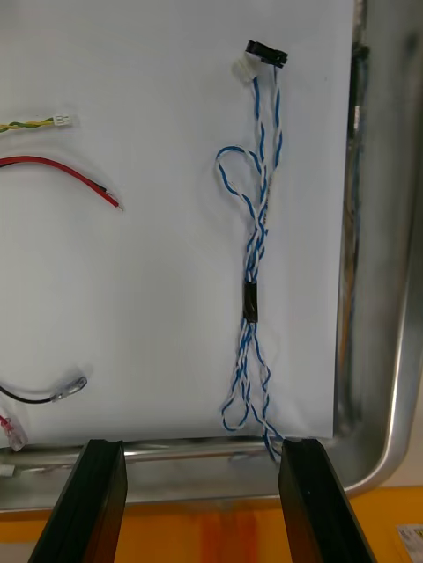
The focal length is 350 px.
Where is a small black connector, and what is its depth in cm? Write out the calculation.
Position in the image: (264, 54)
Edge pixels: (247, 47), (286, 62)
Apparent size = sqrt((286 - 247)^2 + (62 - 47)^2) = 42 px
Physical size: about 1.4 cm
Distance from the camera = focal length * physical size / apparent size = 350 * 1.4 / 42 = 11.7 cm
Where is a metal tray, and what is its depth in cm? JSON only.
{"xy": [374, 407], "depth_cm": 15.9}
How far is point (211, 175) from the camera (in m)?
0.135
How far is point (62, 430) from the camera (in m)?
0.195
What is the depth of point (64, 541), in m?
0.071
